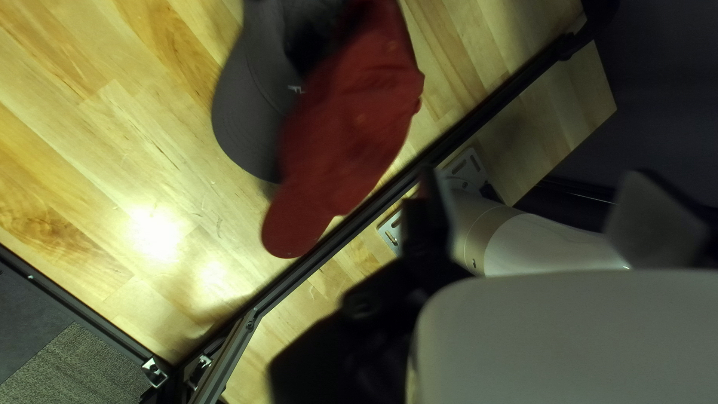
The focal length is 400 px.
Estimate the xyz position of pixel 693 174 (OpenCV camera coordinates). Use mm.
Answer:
(537, -51, 633)

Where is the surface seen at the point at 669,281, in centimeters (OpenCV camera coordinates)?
(5.9, 1.4, 7.5)

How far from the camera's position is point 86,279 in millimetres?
414

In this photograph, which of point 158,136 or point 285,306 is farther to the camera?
point 285,306

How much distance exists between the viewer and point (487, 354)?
0.065m

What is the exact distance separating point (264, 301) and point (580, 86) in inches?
21.86

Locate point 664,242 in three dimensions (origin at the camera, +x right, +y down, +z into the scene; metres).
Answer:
(0.095, 0.011, 0.122)

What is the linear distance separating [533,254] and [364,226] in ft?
0.688

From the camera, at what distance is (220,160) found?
17.43 inches

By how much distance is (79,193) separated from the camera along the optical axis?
394 millimetres

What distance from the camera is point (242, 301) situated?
48.3cm

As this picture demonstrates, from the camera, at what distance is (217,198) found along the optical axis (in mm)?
447

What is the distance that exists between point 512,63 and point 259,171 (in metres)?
0.375

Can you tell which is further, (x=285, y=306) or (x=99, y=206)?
(x=285, y=306)

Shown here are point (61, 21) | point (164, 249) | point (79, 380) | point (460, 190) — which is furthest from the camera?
point (79, 380)

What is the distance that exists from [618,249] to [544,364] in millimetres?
109

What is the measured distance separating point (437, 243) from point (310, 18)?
0.344 meters

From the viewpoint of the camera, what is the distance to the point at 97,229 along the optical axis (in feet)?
1.337

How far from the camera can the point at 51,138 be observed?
14.82 inches

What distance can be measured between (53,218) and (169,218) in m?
0.104

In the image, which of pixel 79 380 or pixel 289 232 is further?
pixel 79 380

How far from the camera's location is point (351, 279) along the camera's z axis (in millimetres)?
538

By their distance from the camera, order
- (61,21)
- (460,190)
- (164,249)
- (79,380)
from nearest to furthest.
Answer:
(61,21) → (164,249) → (460,190) → (79,380)
